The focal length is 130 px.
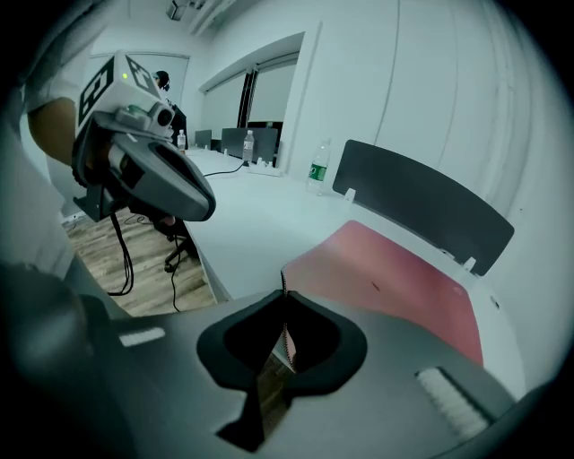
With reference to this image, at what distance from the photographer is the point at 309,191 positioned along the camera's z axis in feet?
1.755

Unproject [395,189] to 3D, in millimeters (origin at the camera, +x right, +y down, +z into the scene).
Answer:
(409, -141, 430)

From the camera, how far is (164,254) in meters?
0.975

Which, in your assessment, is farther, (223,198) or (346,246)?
(223,198)

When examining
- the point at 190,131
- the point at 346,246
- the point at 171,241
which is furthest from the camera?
the point at 190,131

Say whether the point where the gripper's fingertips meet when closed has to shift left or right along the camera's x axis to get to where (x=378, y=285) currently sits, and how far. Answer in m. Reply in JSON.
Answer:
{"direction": "right", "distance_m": 0.162}

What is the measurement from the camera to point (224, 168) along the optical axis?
2.208ft

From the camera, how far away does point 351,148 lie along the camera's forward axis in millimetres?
486

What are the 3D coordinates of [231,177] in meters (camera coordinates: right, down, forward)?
(-0.248, -0.219, 0.558)

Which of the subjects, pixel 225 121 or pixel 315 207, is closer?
pixel 315 207

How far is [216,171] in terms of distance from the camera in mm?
606

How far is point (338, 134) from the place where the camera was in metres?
0.592

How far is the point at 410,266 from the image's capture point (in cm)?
25.3

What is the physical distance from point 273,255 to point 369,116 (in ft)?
2.410

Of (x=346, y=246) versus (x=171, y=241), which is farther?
(x=171, y=241)

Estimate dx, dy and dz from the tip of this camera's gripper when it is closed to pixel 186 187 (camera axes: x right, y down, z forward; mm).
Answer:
(-72, -84, -16)

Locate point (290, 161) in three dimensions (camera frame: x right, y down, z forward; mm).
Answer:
(15, -419, 830)

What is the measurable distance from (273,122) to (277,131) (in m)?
0.452

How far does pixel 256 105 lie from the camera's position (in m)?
1.041

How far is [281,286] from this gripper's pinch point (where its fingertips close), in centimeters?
7.4

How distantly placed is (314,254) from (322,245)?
37 mm

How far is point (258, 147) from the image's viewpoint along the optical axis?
32.68 inches

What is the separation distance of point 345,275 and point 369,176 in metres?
0.455

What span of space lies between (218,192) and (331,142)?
0.605 metres

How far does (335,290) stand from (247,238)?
175 millimetres

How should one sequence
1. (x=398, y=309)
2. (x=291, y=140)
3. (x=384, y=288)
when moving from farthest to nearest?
(x=291, y=140) > (x=384, y=288) > (x=398, y=309)

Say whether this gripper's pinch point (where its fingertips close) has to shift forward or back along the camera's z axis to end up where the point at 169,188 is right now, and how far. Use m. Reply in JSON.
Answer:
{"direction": "back", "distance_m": 0.029}
